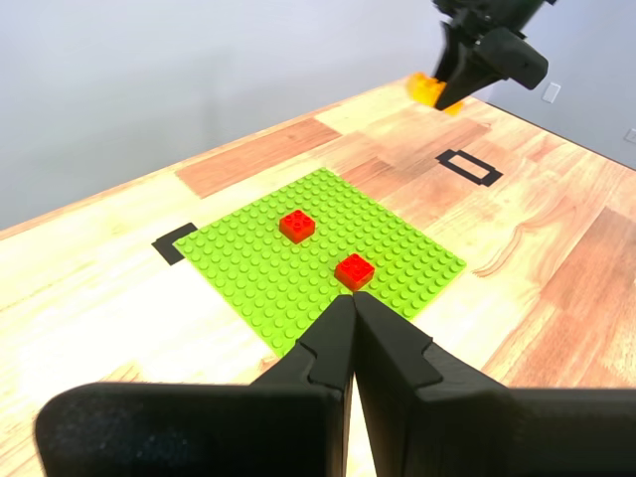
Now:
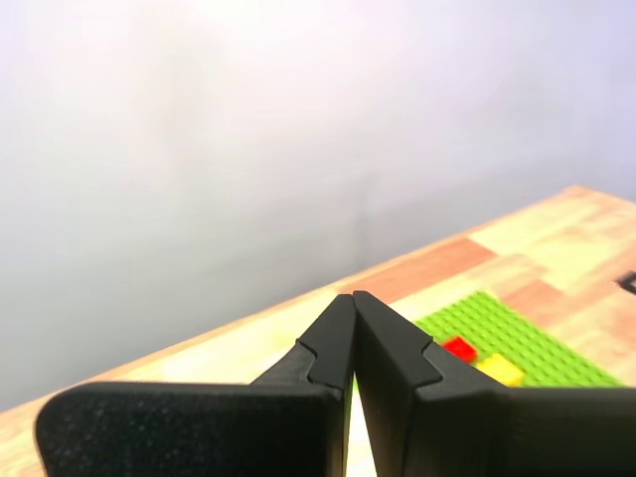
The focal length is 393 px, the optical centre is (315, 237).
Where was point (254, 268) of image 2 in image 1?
[85, 159]
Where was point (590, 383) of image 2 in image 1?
[410, 243]
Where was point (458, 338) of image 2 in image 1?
[299, 212]
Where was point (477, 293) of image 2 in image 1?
[319, 171]
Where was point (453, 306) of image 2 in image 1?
[296, 183]
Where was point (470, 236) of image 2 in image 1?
[316, 116]
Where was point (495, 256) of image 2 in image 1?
[337, 136]
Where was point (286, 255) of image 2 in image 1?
[124, 144]
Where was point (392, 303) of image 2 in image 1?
[235, 183]
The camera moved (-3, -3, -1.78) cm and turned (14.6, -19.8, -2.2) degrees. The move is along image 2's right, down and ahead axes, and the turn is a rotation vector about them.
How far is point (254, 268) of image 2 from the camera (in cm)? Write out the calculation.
Match in image 1: (85, 159)
Lens distortion: small
Corrected for the turn = (85, 159) rotated by (-14.6, 19.8, 2.2) degrees = (246, 259)
Shift in y = 259 - 268 = -9 px, too small to triangulate
Estimated depth ≈ 118.1 cm
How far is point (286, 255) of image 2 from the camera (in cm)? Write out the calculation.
Match in image 1: (124, 144)
Lens distortion: small
Corrected for the turn = (124, 144) rotated by (-14.6, 19.8, 2.2) degrees = (278, 247)
Shift in x = 278 - 286 = -8 px, too small to triangulate
Estimated depth ≈ 121.5 cm
